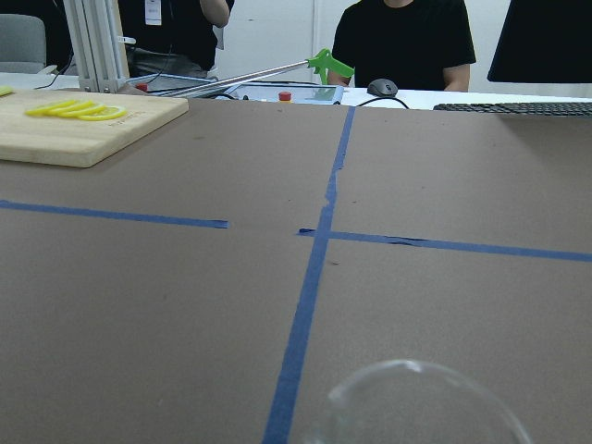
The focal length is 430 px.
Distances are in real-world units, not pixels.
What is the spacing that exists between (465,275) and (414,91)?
3.647 ft

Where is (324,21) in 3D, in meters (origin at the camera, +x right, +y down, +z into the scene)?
(0.149, -1.092, 2.347)

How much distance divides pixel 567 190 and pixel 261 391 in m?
0.348

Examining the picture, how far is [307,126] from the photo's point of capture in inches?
22.08

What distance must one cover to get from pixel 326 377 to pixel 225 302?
0.248 feet

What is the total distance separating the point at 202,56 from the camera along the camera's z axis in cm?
166.9

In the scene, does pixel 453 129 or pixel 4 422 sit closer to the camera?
pixel 4 422

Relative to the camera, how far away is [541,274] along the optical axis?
273 mm

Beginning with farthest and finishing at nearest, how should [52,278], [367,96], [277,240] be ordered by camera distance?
[367,96]
[277,240]
[52,278]

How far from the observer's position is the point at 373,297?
24.9 centimetres

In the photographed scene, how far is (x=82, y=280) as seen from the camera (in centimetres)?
25.9

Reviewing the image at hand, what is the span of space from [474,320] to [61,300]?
0.231m

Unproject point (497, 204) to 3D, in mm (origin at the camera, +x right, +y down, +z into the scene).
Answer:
(169, -13, 362)

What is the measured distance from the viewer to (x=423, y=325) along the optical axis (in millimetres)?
229

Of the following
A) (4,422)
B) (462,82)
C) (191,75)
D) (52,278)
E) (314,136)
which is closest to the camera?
(4,422)

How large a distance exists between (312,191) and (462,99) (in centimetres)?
97.5

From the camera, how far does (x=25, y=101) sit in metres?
0.583

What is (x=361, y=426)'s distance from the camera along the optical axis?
0.175 m

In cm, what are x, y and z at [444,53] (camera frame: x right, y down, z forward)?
(50.7, -57.7, 147.2)

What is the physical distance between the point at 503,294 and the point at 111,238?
0.858 feet

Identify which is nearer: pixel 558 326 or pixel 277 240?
pixel 558 326

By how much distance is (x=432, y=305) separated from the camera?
0.243 meters

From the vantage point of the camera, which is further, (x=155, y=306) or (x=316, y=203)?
(x=316, y=203)
